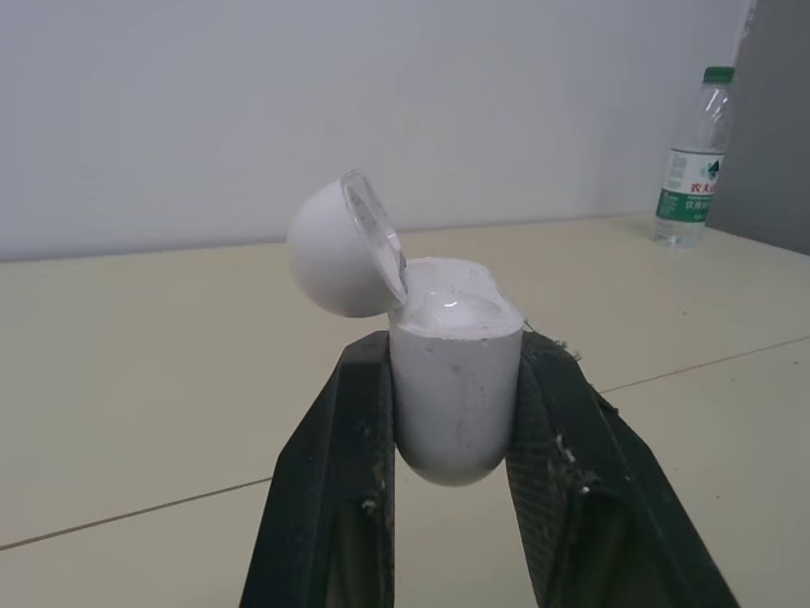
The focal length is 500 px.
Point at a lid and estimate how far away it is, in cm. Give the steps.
Position in the image: (347, 259)
Opposite edges: (314, 195), (374, 314)
Apparent span = sqrt((374 - 314)**2 + (314 - 195)**2) = 133 px
True span ~ 2.0 cm
Depth = focal length * true span / apparent span = 500 * 2.0 / 133 = 7.5 cm
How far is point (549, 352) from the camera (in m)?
0.08
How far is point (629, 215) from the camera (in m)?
0.85
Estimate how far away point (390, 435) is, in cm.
6.7
